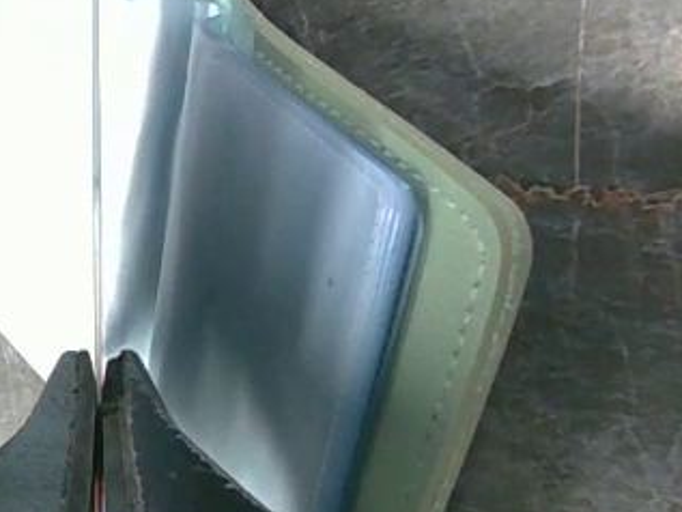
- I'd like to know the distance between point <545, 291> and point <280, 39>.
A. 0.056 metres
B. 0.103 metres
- A. 0.056 metres
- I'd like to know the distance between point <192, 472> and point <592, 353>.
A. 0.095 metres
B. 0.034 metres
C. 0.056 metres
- C. 0.056 metres
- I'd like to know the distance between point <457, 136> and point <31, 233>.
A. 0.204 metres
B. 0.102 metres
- B. 0.102 metres
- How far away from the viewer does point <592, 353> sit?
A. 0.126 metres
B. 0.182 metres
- A. 0.126 metres
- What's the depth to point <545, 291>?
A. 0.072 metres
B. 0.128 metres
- B. 0.128 metres
